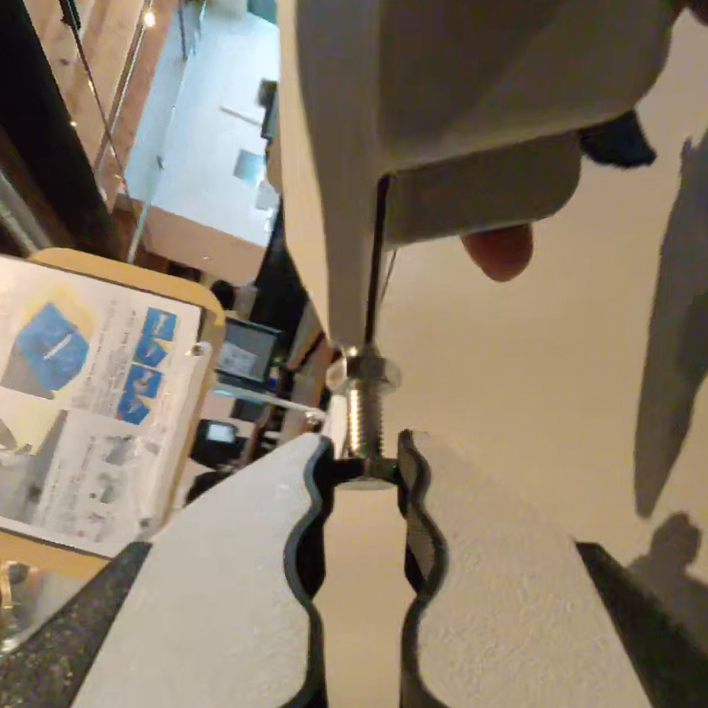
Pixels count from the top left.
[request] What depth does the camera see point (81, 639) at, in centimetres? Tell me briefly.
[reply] 7.3 centimetres from the camera.
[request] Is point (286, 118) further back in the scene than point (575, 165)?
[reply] No
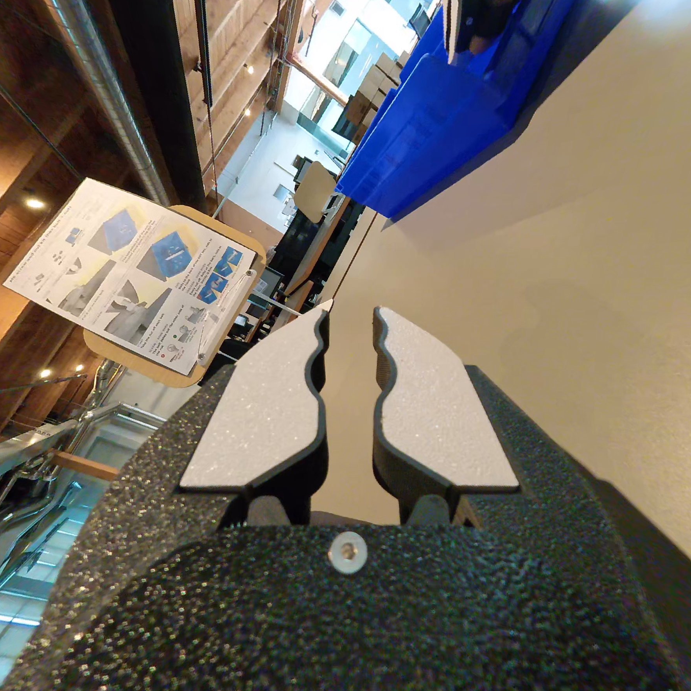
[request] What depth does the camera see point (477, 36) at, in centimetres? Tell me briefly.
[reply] 29.0 centimetres from the camera.
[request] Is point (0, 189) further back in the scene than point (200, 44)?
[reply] No
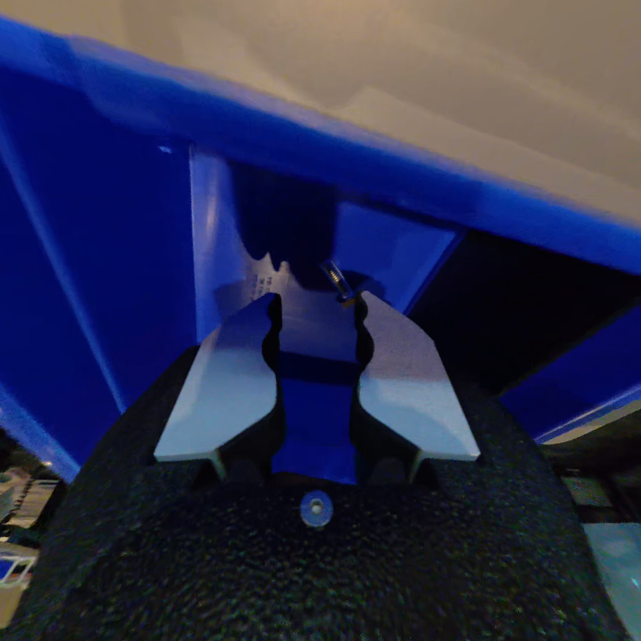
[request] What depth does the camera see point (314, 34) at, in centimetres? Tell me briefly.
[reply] 9.5 centimetres from the camera.
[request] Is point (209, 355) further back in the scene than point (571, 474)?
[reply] No
